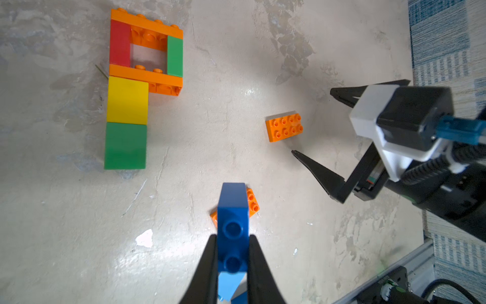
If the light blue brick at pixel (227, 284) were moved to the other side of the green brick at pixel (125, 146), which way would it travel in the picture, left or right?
left

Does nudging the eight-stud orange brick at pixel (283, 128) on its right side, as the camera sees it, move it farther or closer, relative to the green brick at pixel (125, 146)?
closer

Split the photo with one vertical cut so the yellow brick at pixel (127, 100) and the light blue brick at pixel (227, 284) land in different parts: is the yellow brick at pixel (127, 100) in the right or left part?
left

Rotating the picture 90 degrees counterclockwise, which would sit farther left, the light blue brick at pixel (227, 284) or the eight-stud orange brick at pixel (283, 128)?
the eight-stud orange brick

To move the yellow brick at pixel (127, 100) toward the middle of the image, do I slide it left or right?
right

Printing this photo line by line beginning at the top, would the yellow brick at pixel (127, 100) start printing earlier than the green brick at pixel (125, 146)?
yes

